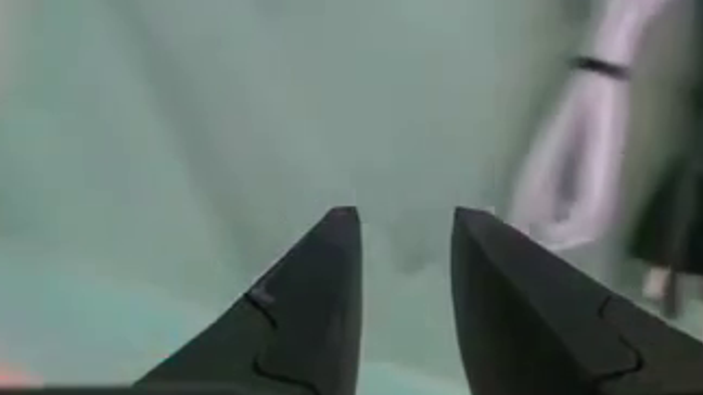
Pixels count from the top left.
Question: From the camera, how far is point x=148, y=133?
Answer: The range from the camera to point x=148, y=133 is 22.4 centimeters.

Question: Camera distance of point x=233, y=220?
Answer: From the lens, point x=233, y=220 is about 22.3 centimeters away.

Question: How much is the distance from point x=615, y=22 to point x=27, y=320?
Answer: Straight-line distance, point x=615, y=22 to point x=27, y=320: 20.0 centimeters.

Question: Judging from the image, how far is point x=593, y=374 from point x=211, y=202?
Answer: A string stretched from point x=593, y=374 to point x=211, y=202 would measure 17.5 centimeters.

